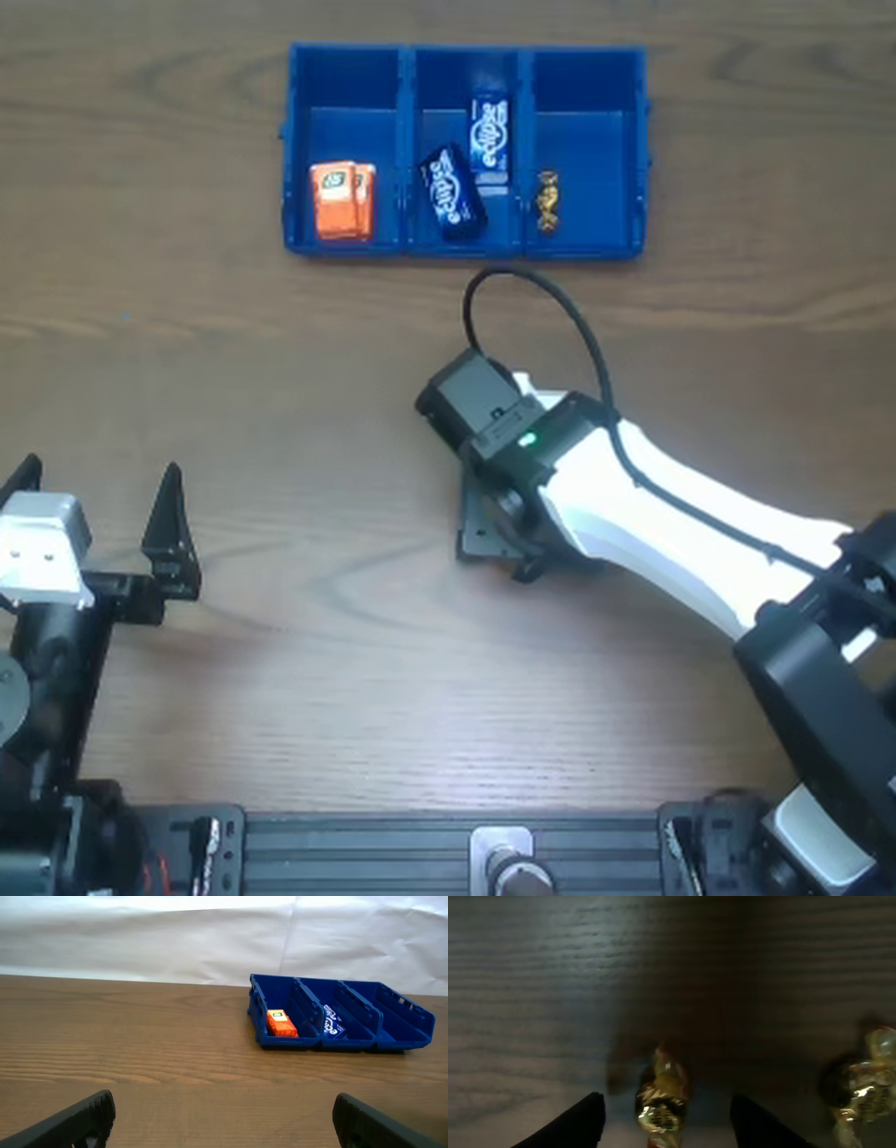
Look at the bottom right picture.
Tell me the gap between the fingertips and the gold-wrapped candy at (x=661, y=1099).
around 0.7 cm

